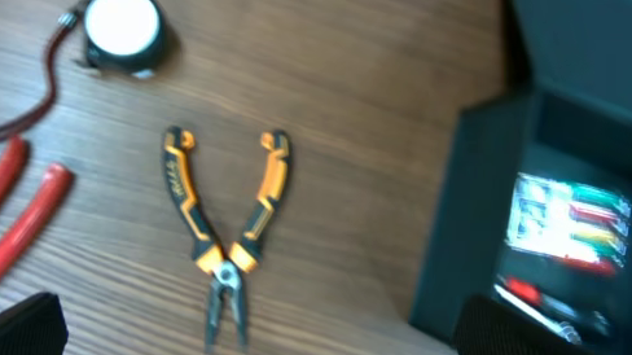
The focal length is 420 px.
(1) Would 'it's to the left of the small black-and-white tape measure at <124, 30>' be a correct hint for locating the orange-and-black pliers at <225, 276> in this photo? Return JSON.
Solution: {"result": "no"}
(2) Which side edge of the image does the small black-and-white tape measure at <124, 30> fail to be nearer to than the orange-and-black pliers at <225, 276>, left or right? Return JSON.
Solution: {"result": "right"}
